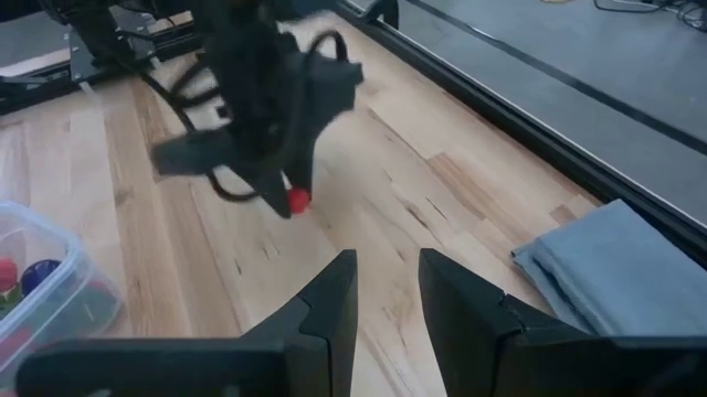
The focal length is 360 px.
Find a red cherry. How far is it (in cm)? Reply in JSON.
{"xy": [8, 266], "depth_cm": 28.8}
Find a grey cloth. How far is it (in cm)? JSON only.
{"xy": [622, 286], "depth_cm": 25.0}
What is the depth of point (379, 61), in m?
0.515
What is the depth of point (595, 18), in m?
2.249
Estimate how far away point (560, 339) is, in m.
0.056
